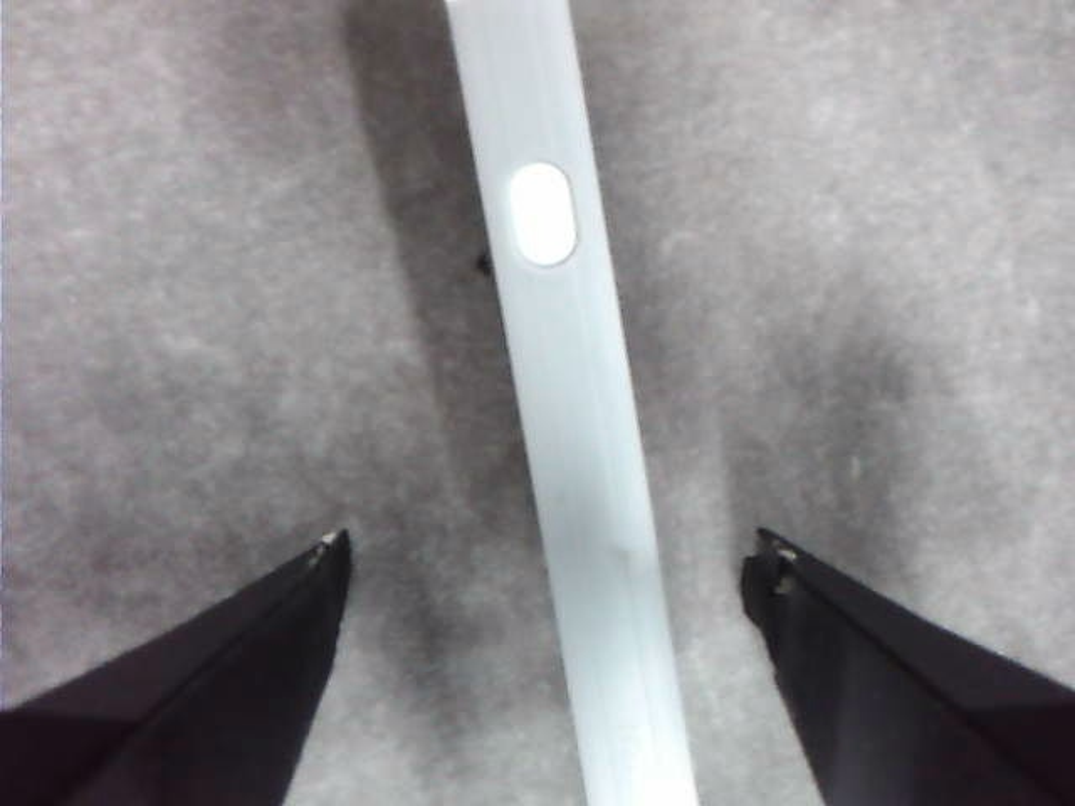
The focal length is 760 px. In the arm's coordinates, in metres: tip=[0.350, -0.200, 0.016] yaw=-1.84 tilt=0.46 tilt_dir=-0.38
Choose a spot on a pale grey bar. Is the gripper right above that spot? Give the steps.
Pale grey bar: at (582, 471)
Where the gripper would land: (549, 558)
Gap right in the image ≈ 0.005 m
Gap up in the image ≈ 0.015 m
Image right, in the arm's axes = (cos(yaw), sin(yaw)) = (cos(-1.84), sin(-1.84)) = (-0.266, -0.964)
Image up, in the arm's axes = (-sin(yaw), cos(yaw)) = (0.964, -0.266)
Move = gap right × image right + gap up × image up = 0.005 × (-0.266, -0.964) + 0.015 × (0.964, -0.266) = (0.013, -0.009) m
New position = tip + move = (0.350, -0.200) + (0.013, -0.009) = (0.363, -0.209) m
Length of the move = √(0.013² + (-0.009)²) = 0.016 m
Lined up (within 0.02 m)? 0.016 < 0.02, so yes
